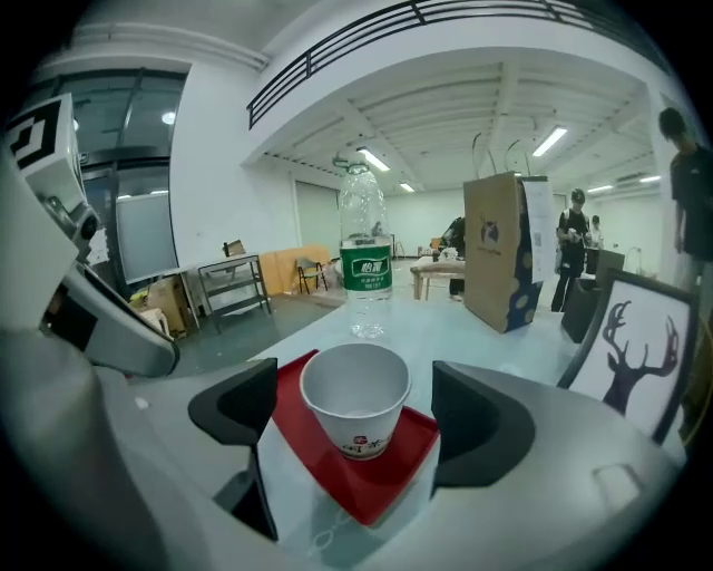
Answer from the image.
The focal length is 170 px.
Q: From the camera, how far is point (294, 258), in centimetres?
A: 331.0 cm
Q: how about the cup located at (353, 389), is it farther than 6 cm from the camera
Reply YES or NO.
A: YES
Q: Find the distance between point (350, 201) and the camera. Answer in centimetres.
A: 25.3 cm
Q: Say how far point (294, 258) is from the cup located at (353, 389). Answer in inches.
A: 136.1 in
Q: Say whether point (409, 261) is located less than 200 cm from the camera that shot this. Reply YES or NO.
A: NO
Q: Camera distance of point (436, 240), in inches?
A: 180.9 in
